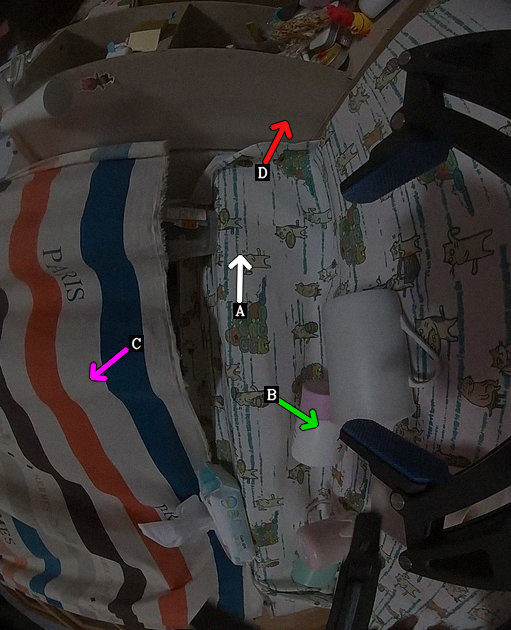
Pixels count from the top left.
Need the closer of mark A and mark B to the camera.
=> mark B
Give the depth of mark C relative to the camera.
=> 30.3 centimeters
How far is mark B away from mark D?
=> 43.5 centimeters
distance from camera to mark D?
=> 32.1 centimeters
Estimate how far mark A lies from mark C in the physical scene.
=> 27.9 centimeters
